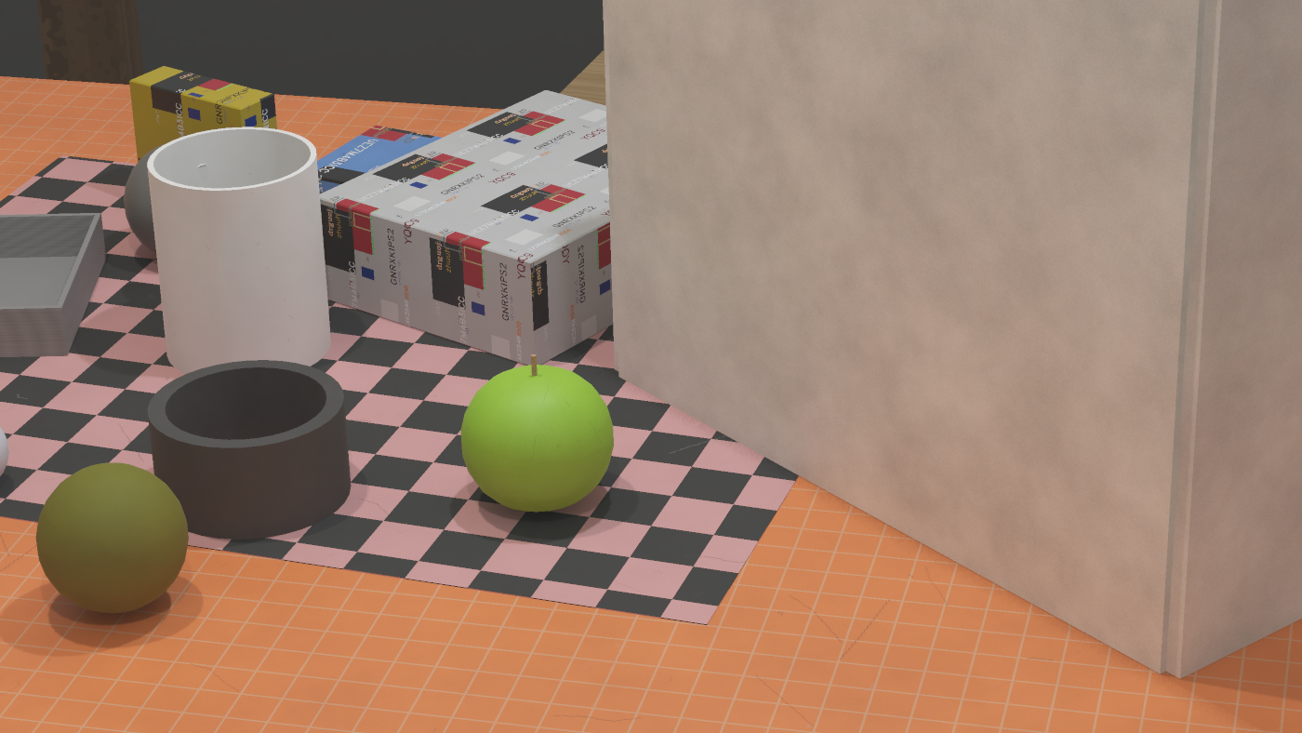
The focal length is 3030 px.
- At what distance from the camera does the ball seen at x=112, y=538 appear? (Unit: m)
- 1.32 metres
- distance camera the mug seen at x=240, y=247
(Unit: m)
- 1.53 metres
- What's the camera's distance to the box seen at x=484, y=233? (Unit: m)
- 1.58 metres
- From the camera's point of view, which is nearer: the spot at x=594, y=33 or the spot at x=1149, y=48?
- the spot at x=1149, y=48
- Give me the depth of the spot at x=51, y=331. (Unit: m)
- 1.59 metres
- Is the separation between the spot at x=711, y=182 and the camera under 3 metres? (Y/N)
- Y
